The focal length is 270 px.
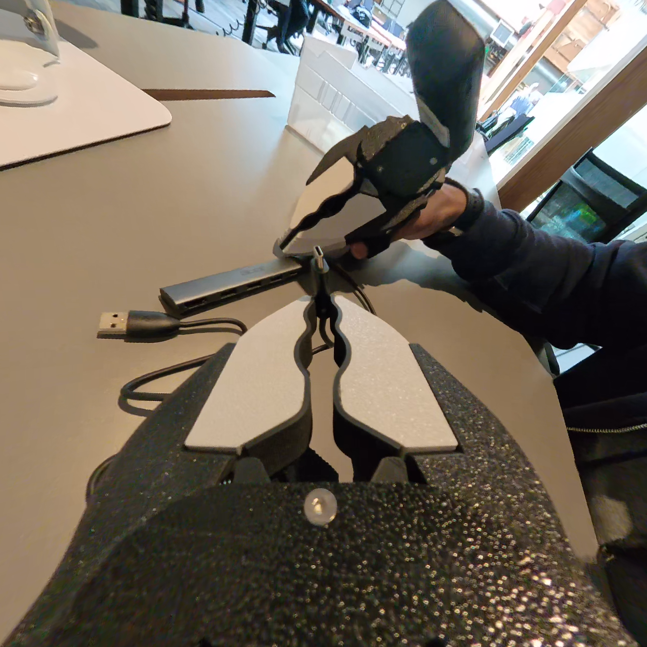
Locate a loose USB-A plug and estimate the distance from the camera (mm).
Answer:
[115, 324], 146 mm

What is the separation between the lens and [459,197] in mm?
284

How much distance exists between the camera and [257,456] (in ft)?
0.211

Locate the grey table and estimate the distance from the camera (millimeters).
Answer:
(140, 217), 198 millimeters

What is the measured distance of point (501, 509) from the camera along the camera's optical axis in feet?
0.171

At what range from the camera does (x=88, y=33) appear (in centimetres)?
30.3

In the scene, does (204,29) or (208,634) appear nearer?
(208,634)

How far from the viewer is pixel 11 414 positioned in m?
0.113

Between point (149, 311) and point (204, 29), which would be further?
point (204, 29)

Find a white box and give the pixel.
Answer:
(332,94)

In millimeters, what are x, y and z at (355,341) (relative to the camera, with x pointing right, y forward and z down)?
(11, 95, 6)

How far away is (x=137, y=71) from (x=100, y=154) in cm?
18.0

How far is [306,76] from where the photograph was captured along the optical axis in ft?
1.222

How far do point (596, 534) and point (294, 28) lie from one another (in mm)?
4984

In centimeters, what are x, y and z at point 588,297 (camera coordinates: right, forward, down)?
(32.4, 33.2, -3.2)

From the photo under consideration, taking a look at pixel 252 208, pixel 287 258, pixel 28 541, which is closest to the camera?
pixel 28 541

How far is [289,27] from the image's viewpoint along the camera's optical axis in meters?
3.382

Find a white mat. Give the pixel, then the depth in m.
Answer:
(87,115), 0.225 m

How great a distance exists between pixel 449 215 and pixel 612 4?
22.825ft

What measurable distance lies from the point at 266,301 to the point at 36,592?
0.551 ft

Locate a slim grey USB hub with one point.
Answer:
[224,285]

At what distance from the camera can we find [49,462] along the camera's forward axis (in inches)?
4.34
